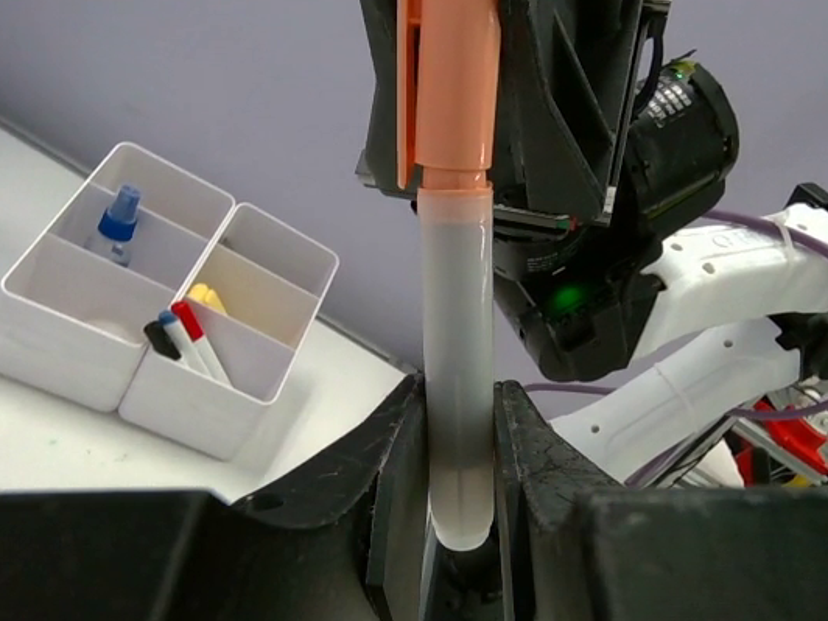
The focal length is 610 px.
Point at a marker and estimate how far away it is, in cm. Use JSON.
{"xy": [190, 355], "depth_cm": 42.7}
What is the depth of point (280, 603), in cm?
4.0
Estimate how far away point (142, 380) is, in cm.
42.0
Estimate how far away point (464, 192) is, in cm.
10.9
